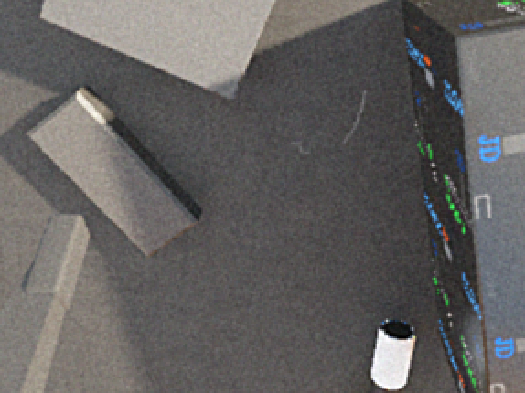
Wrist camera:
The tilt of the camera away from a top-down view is 25°.
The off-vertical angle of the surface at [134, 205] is 90°.
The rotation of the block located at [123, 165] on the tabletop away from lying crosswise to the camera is 51°.
